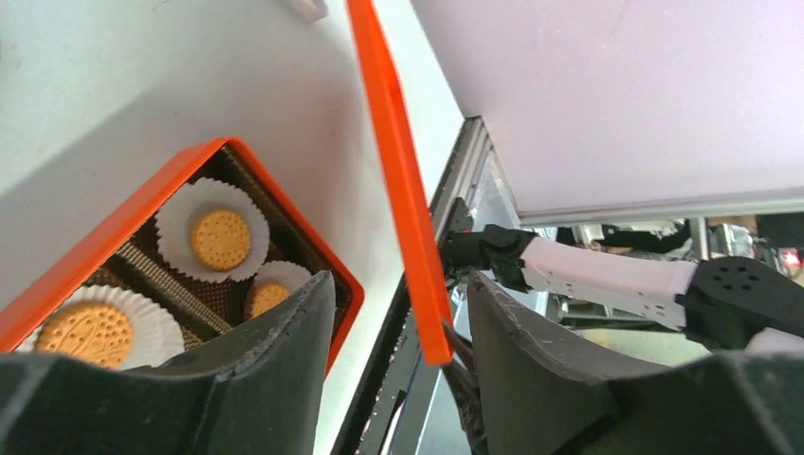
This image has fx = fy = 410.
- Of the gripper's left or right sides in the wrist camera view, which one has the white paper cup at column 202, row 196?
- left
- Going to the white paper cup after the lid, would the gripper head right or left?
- left
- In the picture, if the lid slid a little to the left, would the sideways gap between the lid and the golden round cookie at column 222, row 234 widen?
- no
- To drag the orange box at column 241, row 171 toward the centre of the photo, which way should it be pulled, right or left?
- right
